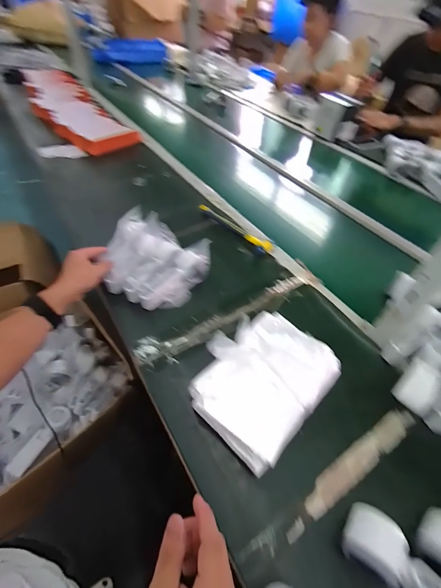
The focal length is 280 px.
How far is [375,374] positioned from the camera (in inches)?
20.47

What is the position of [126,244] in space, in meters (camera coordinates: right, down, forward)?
(-0.210, -0.110, 0.633)

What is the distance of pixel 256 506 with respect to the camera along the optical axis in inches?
14.93

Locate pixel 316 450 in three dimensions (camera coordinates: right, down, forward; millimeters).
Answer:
(145, 236, 431)

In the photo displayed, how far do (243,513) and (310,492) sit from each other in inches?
3.80

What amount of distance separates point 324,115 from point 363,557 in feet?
4.711

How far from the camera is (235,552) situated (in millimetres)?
350

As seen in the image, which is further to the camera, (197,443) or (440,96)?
(440,96)

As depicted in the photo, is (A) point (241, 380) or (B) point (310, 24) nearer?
(A) point (241, 380)

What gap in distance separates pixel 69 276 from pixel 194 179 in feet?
2.213

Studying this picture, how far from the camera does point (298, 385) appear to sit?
0.451 meters

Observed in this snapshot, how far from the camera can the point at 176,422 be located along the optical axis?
1.514 feet

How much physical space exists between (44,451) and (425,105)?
2021 mm

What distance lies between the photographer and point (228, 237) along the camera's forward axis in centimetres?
75.7

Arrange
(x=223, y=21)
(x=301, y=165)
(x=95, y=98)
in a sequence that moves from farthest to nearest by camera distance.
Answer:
(x=223, y=21) → (x=301, y=165) → (x=95, y=98)

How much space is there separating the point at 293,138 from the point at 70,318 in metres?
1.587

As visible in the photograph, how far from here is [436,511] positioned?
362 mm

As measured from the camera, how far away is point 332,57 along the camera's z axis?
1.619 m

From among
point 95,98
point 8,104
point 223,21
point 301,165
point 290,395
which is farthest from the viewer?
point 223,21

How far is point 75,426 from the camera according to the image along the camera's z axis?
768 millimetres

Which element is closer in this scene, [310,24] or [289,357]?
[289,357]

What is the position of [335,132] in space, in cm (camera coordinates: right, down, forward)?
(49.0, -68.7, 122.2)

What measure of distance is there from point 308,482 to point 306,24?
216.9 centimetres
